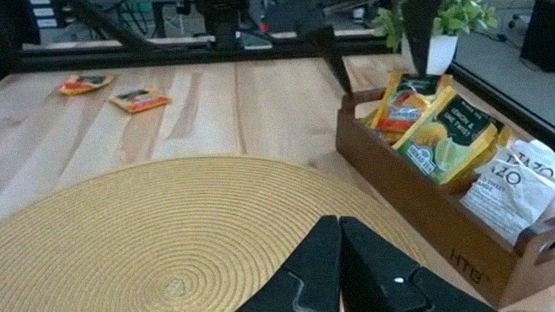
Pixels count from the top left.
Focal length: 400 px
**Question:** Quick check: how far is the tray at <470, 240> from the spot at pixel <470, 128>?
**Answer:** It comes to 0.095 m.

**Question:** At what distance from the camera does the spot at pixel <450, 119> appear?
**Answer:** 0.329 m.

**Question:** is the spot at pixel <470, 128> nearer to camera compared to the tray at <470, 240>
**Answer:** no

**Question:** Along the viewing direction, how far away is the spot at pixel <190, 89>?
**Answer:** Roughly 0.630 m.

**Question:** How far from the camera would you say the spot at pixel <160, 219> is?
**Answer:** Around 0.354 m.

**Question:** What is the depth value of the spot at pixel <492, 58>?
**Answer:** 3.507 m from the camera.

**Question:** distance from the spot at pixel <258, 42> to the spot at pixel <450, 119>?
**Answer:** My estimate is 0.508 m.

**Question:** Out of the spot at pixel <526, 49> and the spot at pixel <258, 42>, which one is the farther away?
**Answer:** That would be the spot at pixel <526, 49>.

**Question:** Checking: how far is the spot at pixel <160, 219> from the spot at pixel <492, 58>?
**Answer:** ~3.889 m

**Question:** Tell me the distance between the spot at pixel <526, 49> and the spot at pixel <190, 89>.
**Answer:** Roughly 3.654 m.

